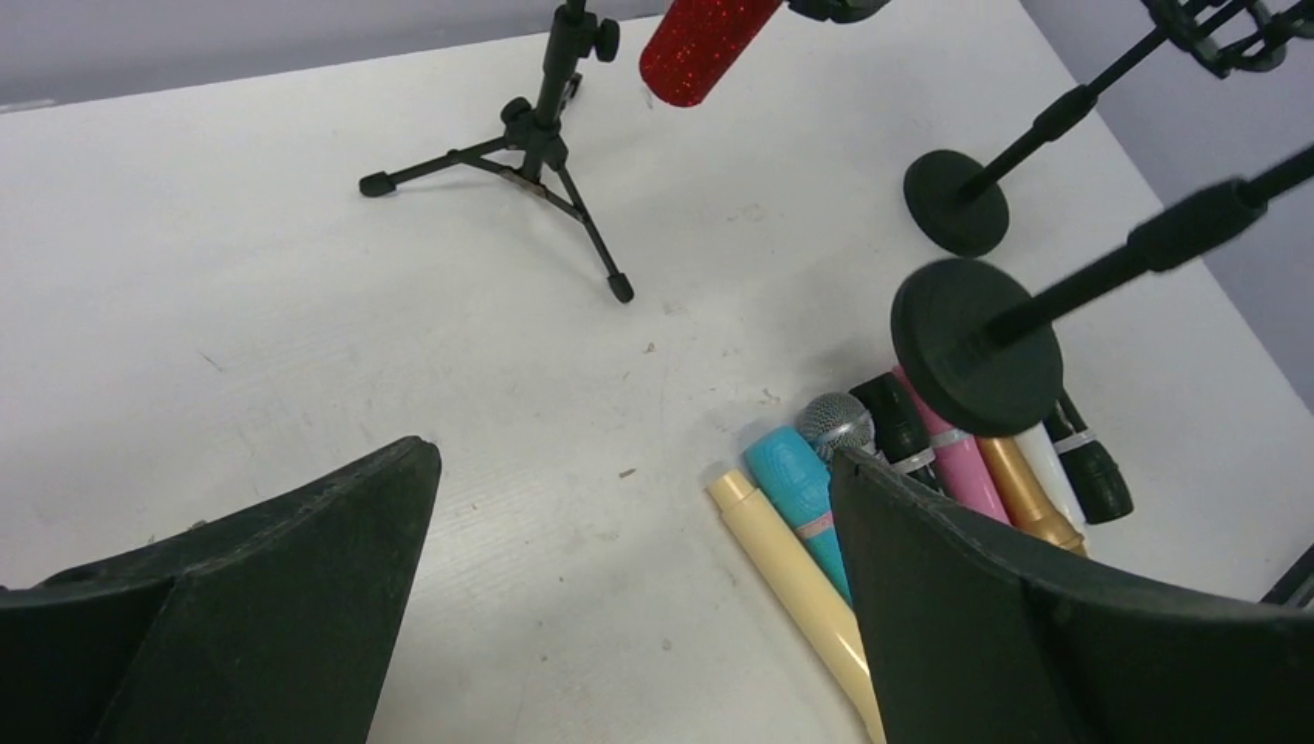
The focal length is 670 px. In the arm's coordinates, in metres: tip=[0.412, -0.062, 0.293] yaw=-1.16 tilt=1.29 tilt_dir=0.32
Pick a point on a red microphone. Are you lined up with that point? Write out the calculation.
Red microphone: pixel (699, 39)
Where the gripper would land if lowered straight down: (494, 577)
Gap right in the image ≈ 0.046 m
Gap up in the image ≈ 0.215 m
Image right, in the arm's axes = (cos(yaw), sin(yaw)) = (cos(-1.16), sin(-1.16)) = (0.399, -0.917)
Image up, in the arm's axes = (-sin(yaw), cos(yaw)) = (0.917, 0.399)
Move = gap right × image right + gap up × image up = 0.046 × (0.399, -0.917) + 0.215 × (0.917, 0.399) = (0.216, 0.044) m
Target = tip + move = (0.412, -0.062) + (0.216, 0.044) = (0.628, -0.018) m
Distance to move = √(0.216² + 0.044²) = 0.220 m
Lined up (within 0.02 m)? 0.220 ≥ 0.02, so no
